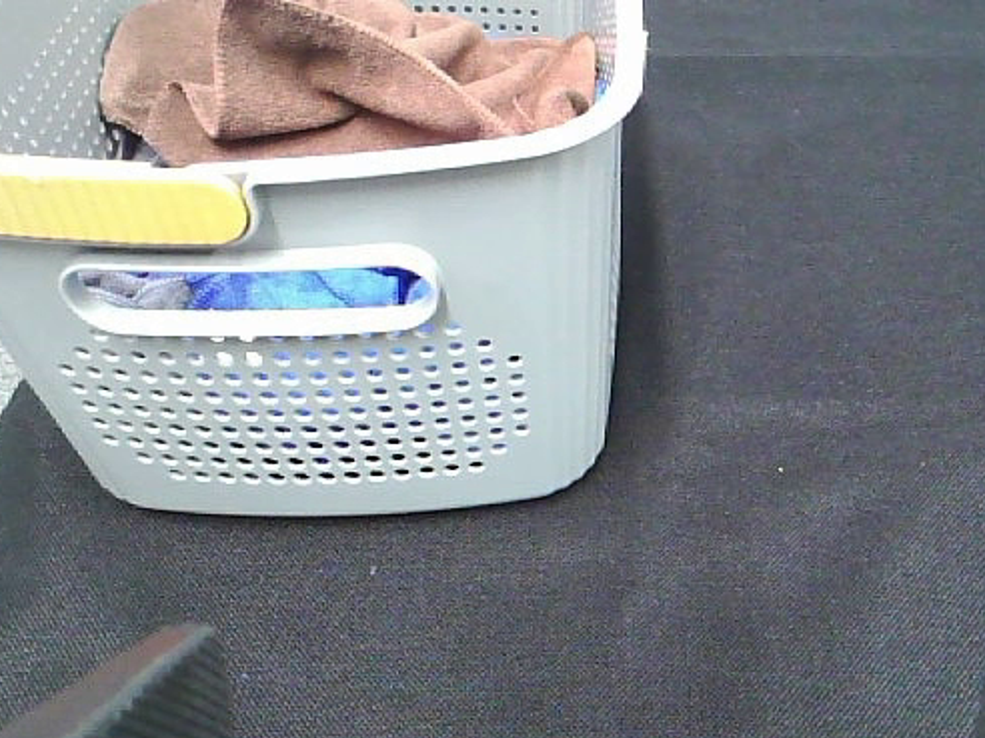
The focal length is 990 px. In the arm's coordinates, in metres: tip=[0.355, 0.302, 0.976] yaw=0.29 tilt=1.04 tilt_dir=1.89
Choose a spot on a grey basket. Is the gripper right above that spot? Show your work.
Grey basket: pixel (369, 383)
Where the gripper would land: below the picture
Gap right in the picture ≈ -0.092 m
Gap up in the picture ≈ 0.192 m
Picture right, in the arm's axes = (cos(yaw), sin(yaw)) = (cos(0.29), sin(0.29)) = (0.958, 0.286)
Picture up, in the arm's axes = (-sin(yaw), cos(yaw)) = (-0.286, 0.958)
Move = gap right · picture right + gap up · picture up = -0.092 · (0.958, 0.286) + 0.192 · (-0.286, 0.958) = (-0.143, 0.158) m
New position = tip + move = (0.355, 0.302) + (-0.143, 0.158) = (0.212, 0.460) m
Distance to move = √((-0.143)² + 0.158²) = 0.213 m
Lined up (within 0.02 m)? 0.213 ≥ 0.02, so no
